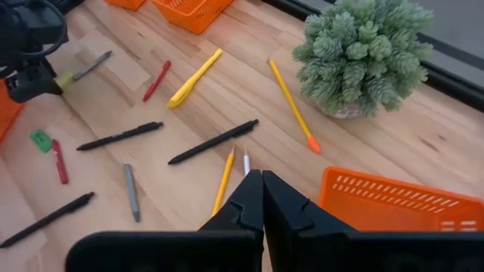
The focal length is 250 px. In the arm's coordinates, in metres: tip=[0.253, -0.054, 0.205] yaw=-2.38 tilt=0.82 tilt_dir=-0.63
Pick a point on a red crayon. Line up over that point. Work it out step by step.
Red crayon: pixel (167, 64)
Going straight down, the gripper lands at: (280, 227)
Gap right in the image ≈ -0.181 m
Gap up in the image ≈ 0.272 m
Image right, in the arm's axes = (cos(yaw), sin(yaw)) = (cos(-2.38), sin(-2.38)) = (-0.724, -0.690)
Image up, in the arm's axes = (-sin(yaw), cos(yaw)) = (0.690, -0.724)
Move = gap right · image right + gap up · image up = -0.181 · (-0.724, -0.690) + 0.272 · (0.690, -0.724) = (0.319, -0.072) m
New position = tip + move = (0.253, -0.054) + (0.319, -0.072) = (0.572, -0.126) m
Length of the move = √(0.319² + (-0.072)²) = 0.327 m
Lined up already (within 0.02 m)? 0.327 ≥ 0.02, so no
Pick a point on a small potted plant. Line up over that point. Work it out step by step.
Small potted plant: pixel (361, 53)
Going straight down, the gripper lands at: (280, 227)
Gap right in the image ≈ 0.092 m
Gap up in the image ≈ 0.146 m
Image right, in the arm's axes = (cos(yaw), sin(yaw)) = (cos(-2.38), sin(-2.38)) = (-0.724, -0.690)
Image up, in the arm's axes = (-sin(yaw), cos(yaw)) = (0.690, -0.724)
Move = gap right · image right + gap up · image up = 0.092 · (-0.724, -0.690) + 0.146 · (0.690, -0.724) = (0.034, -0.169) m
New position = tip + move = (0.253, -0.054) + (0.034, -0.169) = (0.287, -0.223) m
Length of the move = √(0.034² + (-0.169)²) = 0.172 m
Lined up already (within 0.02 m)? 0.172 ≥ 0.02, so no
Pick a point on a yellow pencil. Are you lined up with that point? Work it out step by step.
Yellow pencil: pixel (311, 140)
Going straight down, the gripper lands at: (280, 227)
Gap right in the image ≈ 0.050 m
Gap up in the image ≈ 0.110 m
Image right, in the arm's axes = (cos(yaw), sin(yaw)) = (cos(-2.38), sin(-2.38)) = (-0.724, -0.690)
Image up, in the arm's axes = (-sin(yaw), cos(yaw)) = (0.690, -0.724)
Move = gap right · image right + gap up · image up = 0.050 · (-0.724, -0.690) + 0.110 · (0.690, -0.724) = (0.040, -0.114) m
New position = tip + move = (0.253, -0.054) + (0.040, -0.114) = (0.293, -0.168) m
Length of the move = √(0.040² + (-0.114)²) = 0.121 m
Lined up (within 0.02 m)? 0.121 ≥ 0.02, so no
